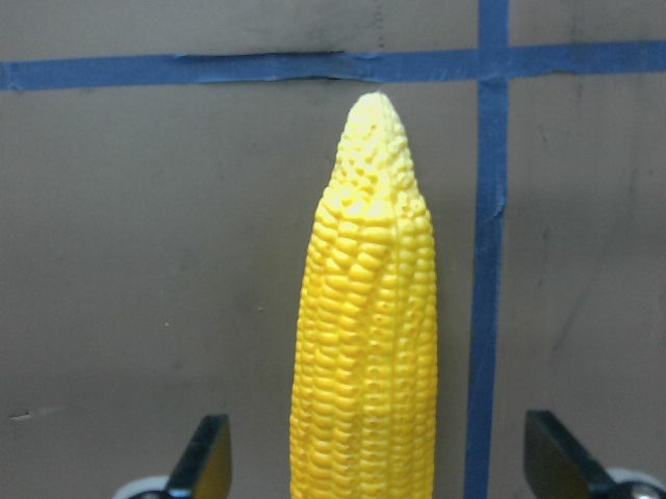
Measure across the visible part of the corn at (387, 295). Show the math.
Real size ≈ 4.3 cm
Endpoints: (301, 295), (435, 295)
Apparent size = 435 − 301 = 134 px
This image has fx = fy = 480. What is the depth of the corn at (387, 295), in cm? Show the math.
Distance from the camera = focal length × real size / apparent size = 480 × 4.3 / 134 = 15.4 cm
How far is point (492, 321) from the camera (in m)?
0.18
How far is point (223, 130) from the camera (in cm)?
17.6
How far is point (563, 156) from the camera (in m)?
0.17
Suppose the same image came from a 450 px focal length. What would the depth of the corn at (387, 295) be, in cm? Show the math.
Distance from the camera = focal length × real size / apparent size = 450 × 4.3 / 134 = 14.4 cm
